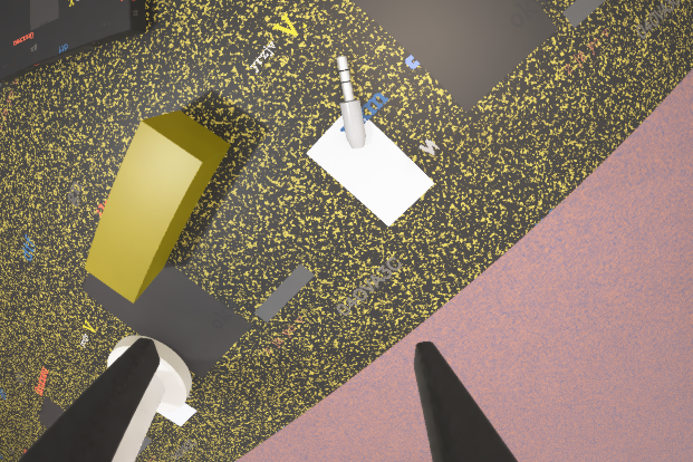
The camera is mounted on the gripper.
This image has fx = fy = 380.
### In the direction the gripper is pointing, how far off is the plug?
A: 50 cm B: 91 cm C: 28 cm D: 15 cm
D: 15 cm

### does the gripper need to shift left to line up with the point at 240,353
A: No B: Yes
B: Yes

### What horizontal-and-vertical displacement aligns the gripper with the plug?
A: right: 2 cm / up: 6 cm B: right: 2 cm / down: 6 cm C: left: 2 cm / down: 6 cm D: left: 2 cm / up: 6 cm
A: right: 2 cm / up: 6 cm

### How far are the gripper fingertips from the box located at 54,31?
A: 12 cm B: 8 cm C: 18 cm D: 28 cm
D: 28 cm

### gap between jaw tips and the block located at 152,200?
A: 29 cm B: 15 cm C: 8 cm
B: 15 cm

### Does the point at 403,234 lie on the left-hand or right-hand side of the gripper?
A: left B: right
B: right

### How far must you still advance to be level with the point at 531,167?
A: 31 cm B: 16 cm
B: 16 cm

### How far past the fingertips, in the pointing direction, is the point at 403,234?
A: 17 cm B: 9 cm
A: 17 cm

